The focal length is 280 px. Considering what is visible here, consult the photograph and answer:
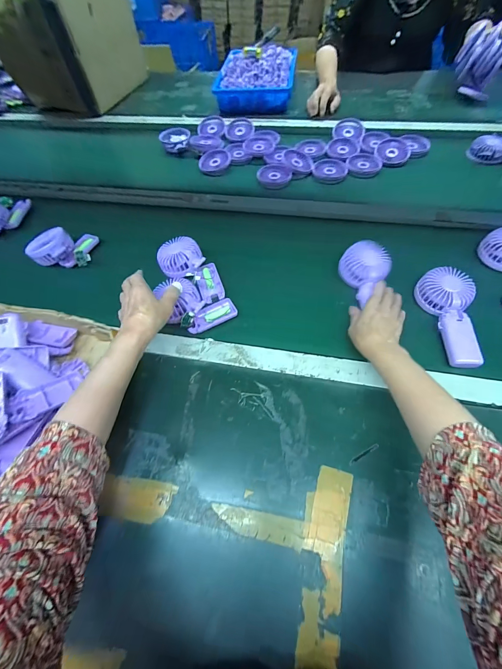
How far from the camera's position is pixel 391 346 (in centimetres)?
39.8

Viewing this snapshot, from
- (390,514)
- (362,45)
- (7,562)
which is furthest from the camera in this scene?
(362,45)

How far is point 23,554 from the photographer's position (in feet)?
0.71

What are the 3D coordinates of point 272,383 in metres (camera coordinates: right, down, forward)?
(0.035, 0.080, 0.455)

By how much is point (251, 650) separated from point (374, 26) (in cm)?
167.5

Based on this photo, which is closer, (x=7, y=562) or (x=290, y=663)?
(x=7, y=562)

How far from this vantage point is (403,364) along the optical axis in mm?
373

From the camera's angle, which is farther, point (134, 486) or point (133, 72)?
point (133, 72)

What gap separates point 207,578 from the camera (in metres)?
0.34

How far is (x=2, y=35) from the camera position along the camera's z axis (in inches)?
35.24

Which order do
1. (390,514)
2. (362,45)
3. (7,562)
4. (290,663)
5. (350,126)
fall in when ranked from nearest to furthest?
(7,562) < (290,663) < (390,514) < (350,126) < (362,45)

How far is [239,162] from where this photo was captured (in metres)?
0.80

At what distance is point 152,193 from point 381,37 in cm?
103.6

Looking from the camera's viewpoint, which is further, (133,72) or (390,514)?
(133,72)

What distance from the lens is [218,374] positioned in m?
0.47

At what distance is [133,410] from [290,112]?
102.7 centimetres

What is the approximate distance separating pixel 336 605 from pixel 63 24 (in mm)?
1477

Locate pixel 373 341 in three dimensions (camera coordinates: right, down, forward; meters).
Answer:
(0.183, 0.010, 0.418)

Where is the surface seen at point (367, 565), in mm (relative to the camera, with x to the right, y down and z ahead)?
(142, 281, 340)

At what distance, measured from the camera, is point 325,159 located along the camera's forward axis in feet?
2.55

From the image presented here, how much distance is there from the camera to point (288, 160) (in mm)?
765

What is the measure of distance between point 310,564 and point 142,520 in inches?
8.67

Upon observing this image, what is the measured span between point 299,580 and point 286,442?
15.6cm
